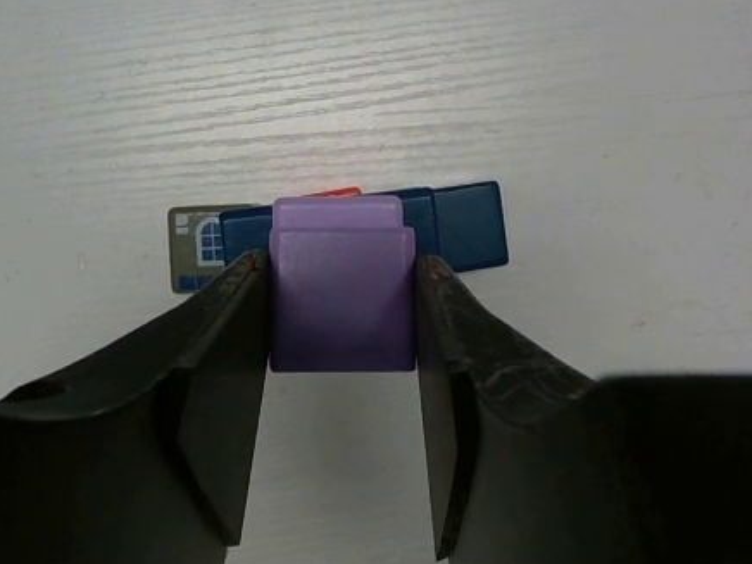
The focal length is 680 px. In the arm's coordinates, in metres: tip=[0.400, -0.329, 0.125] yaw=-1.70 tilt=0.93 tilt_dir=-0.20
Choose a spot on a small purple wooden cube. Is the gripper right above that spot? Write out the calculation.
Small purple wooden cube: at (342, 311)
Going straight down, the gripper lands at: (342, 268)
Gap right in the image ≈ -0.001 m
Gap up in the image ≈ -0.008 m
Image right, in the arm's axes = (cos(yaw), sin(yaw)) = (cos(-1.70), sin(-1.70)) = (-0.129, -0.992)
Image up, in the arm's axes = (-sin(yaw), cos(yaw)) = (0.992, -0.129)
Move = gap right · image right + gap up · image up = -0.001 · (-0.129, -0.992) + (-0.008) · (0.992, -0.129) = (-0.008, 0.002) m
Target = tip + move = (0.400, -0.329) + (-0.008, 0.002) = (0.392, -0.327) m
Distance to move = √((-0.008)² + 0.002²) = 0.008 m
Lined up (within 0.02 m)? 0.008 < 0.02, so yes
